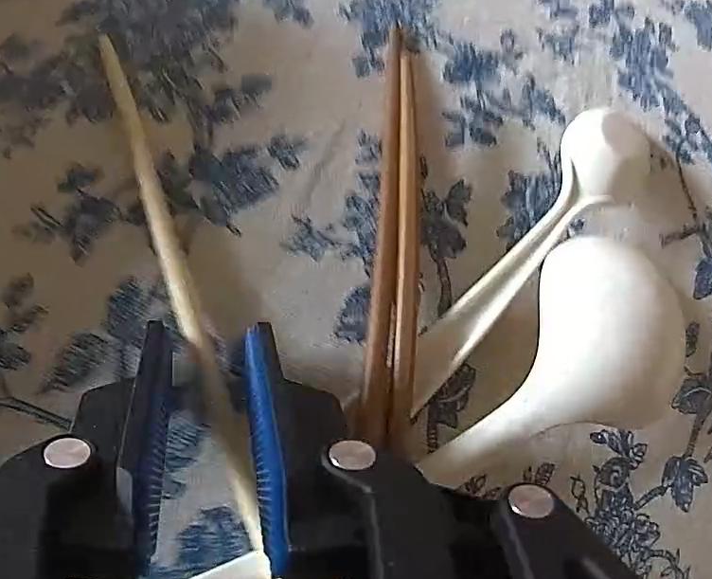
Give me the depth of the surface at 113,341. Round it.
13 cm
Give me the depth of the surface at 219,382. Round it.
13 cm
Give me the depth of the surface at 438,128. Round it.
17 cm
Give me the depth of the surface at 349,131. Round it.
16 cm
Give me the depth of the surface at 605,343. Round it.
13 cm
